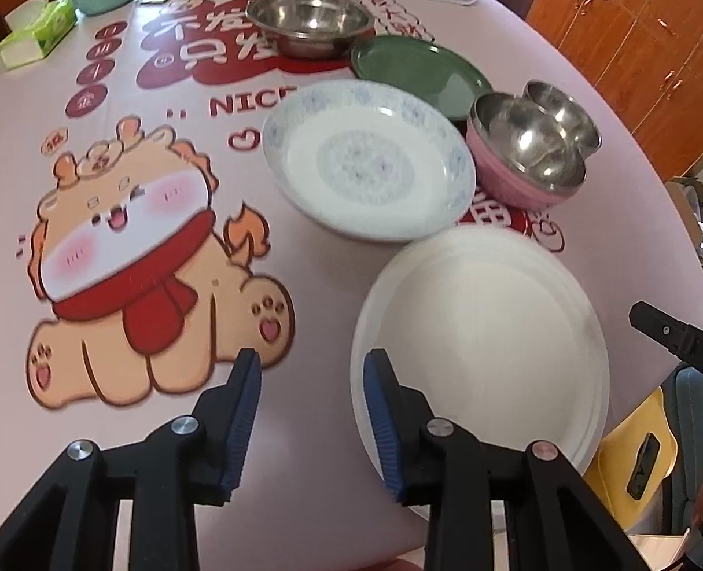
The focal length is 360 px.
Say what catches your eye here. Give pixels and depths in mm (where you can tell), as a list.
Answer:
- green plate (420, 66): 371 mm
- pink cartoon cloth (21, 156): 237 mm
- plain white plate (481, 335): 254 mm
- blue-patterned white plate (368, 162): 290 mm
- tissue box (38, 32)
- steel bowl (565, 113): 341 mm

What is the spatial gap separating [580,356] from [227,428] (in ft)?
0.960

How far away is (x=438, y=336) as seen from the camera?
248 millimetres

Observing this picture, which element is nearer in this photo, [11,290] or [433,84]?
[11,290]

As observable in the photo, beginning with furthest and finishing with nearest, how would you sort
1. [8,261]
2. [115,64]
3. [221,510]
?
1. [115,64]
2. [8,261]
3. [221,510]

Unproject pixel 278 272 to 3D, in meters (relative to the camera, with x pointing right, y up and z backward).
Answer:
(-0.051, 0.009, -0.244)

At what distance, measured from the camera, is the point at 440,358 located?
0.794ft

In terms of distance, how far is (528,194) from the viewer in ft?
0.848

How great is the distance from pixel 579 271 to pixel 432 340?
0.187 metres

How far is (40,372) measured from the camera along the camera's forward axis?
0.177 metres

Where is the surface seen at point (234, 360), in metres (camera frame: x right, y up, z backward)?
(-0.074, -0.049, -0.215)

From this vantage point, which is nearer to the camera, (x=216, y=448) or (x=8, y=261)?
(x=216, y=448)

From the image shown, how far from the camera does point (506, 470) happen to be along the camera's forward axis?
69 millimetres

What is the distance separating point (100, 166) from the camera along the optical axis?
0.251 meters

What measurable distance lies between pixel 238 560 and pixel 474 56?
63.8 cm

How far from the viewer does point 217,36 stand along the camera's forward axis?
1.169 feet

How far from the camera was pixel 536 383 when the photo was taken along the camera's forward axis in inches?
9.68

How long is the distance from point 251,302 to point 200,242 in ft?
0.203
